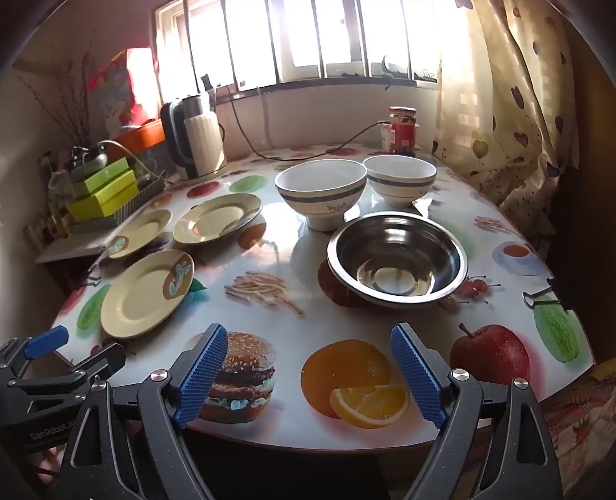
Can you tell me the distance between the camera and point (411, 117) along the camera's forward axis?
1.384 feet

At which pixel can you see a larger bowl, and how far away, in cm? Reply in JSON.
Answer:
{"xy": [320, 192], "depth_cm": 23.1}

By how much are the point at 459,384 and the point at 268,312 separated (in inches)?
6.87

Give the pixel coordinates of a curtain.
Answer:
(512,115)

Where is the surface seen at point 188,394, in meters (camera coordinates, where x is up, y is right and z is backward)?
(-0.046, -0.041, -0.065)

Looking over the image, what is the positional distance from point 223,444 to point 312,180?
0.314 meters

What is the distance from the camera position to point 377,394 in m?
0.140

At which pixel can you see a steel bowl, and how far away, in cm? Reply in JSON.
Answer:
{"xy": [396, 259], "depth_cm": 23.4}

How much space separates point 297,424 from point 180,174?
25.09 inches

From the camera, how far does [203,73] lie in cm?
56.2

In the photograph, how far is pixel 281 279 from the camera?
0.798 ft

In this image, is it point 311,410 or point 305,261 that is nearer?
point 311,410

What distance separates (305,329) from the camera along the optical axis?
0.193m

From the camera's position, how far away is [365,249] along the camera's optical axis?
0.787 ft

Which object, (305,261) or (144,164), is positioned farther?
(144,164)

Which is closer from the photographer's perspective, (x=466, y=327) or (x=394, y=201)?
(x=466, y=327)

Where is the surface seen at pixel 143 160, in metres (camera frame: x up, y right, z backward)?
(0.318, -0.517, -0.565)

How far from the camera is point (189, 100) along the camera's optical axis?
16.89 inches

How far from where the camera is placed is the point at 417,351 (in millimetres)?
84

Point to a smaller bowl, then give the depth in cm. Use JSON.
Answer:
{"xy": [399, 178], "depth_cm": 27.0}

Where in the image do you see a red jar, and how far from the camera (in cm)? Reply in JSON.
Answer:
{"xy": [402, 130], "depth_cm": 44.6}

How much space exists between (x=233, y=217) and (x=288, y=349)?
23.3 cm
